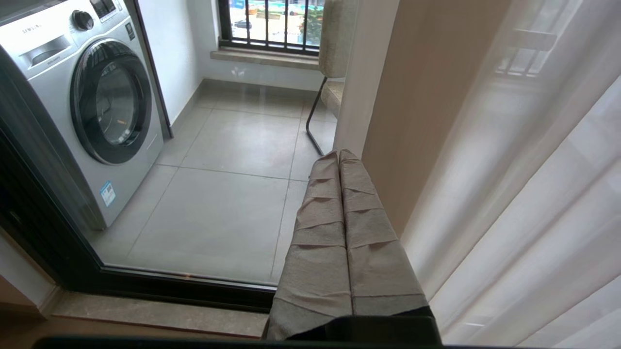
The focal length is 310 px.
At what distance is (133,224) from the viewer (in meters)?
1.285

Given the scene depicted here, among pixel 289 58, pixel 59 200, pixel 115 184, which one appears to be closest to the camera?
pixel 59 200

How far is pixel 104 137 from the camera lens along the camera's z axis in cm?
109.2

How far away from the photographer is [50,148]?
35.71 inches

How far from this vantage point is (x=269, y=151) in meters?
1.630

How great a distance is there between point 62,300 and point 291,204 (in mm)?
869

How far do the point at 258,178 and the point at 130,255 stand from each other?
2.005ft

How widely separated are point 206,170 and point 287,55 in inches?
33.48

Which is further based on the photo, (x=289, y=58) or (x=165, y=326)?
(x=289, y=58)

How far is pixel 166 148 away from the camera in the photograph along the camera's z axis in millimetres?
1584

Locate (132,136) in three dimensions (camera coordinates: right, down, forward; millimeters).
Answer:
(-731, -173, 1261)

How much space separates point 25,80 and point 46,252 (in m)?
0.493

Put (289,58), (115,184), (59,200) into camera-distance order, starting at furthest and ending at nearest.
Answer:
1. (289,58)
2. (115,184)
3. (59,200)

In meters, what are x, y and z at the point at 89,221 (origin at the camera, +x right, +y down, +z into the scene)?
(-0.807, 0.149, 1.124)

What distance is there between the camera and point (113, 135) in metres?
1.145

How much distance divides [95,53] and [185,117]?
28.69 inches

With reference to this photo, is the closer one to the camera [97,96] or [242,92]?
[97,96]

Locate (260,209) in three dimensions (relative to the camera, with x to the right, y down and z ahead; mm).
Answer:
(-235, 132, 1389)

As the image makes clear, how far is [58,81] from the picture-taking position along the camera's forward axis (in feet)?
2.954

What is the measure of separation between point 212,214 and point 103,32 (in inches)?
29.90

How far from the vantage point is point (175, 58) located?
1.576 m

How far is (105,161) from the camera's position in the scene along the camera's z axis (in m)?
1.114

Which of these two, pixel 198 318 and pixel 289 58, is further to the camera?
pixel 289 58
